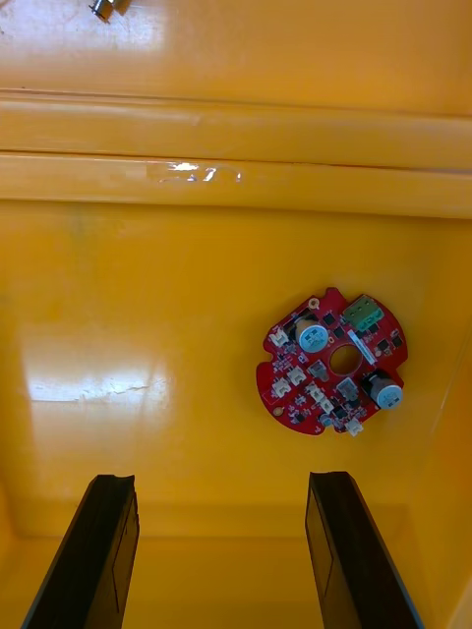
(1) Which one is deeper in the image, point (108, 90) or the round red circuit board near (335, 363)?
Solution: the round red circuit board near (335, 363)
(2) How far does point (237, 614) lie from the point of view of this shot? [mm]
Solution: 263 millimetres
(3) Estimate the distance between the camera and point (258, 156). [mm]
Solution: 124 millimetres
(4) quick q: point (120, 161) under 98 millimetres from the cam?
Solution: nope
(5) Camera-to-point (446, 312) range? [mm]
Solution: 221 millimetres
(6) Tell me the distance from the viewpoint to point (419, 387). [mm]
Solution: 243 millimetres
(7) How far apart are the round red circuit board near (335, 363) and point (446, 312) in real space, point to point? [mm]
Solution: 70 millimetres
